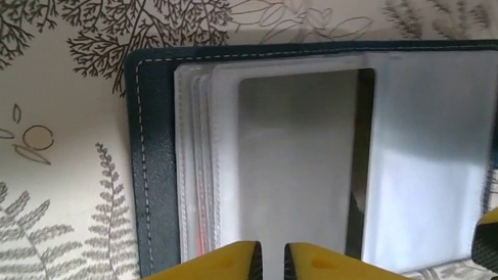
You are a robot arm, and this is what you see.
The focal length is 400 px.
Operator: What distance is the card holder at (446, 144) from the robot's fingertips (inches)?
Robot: 4.3 in
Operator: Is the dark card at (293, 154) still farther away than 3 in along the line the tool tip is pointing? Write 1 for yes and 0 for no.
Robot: 0
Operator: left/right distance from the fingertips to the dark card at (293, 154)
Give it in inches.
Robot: right 0.3 in
